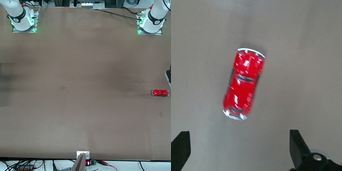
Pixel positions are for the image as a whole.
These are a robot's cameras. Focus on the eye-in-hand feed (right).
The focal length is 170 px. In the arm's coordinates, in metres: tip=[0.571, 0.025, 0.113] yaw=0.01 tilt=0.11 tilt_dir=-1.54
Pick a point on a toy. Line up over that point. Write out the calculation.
Toy: at (243, 84)
Spot straight below the gripper: (244, 98)
Error right in the image ~ -0.001 m
Error up in the image ~ 0.022 m
Image right, in the arm's axes = (cos(yaw), sin(yaw)) = (cos(0.01), sin(0.01)) = (1.000, 0.010)
Image up, in the arm's axes = (-sin(yaw), cos(yaw)) = (-0.010, 1.000)
Move = error right * image right + error up * image up = -0.001 * (1.000, 0.010) + 0.022 * (-0.010, 1.000) = (-0.001, 0.022) m
New position = tip + move = (0.571, 0.025) + (-0.001, 0.022) = (0.570, 0.047) m
Length of the move = sqrt((-0.001)**2 + 0.022**2) = 0.022 m
Lined up to begin with (within 0.02 m)? 0.022 >= 0.02, so no
